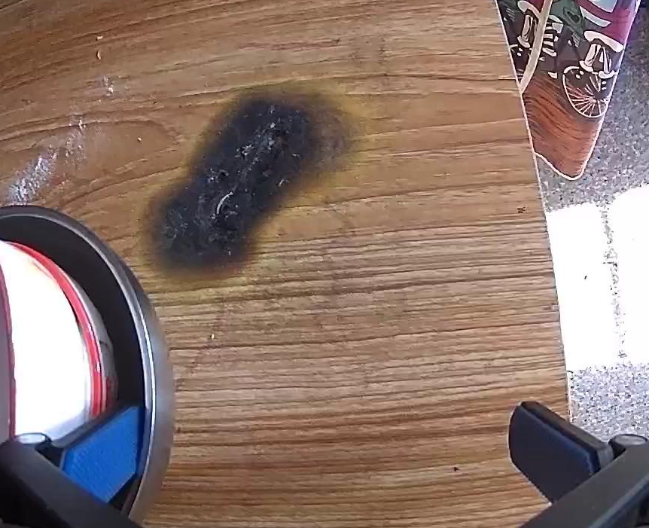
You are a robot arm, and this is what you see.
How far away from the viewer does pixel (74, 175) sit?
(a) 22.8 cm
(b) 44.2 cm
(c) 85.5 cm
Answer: a
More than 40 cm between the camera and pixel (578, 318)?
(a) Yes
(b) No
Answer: a
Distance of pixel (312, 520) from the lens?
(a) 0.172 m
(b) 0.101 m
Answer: a
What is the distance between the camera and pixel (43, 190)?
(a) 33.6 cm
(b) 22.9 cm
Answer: b
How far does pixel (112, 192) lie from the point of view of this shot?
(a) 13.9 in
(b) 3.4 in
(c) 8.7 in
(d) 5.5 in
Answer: c
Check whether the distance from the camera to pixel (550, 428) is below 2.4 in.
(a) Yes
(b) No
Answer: b
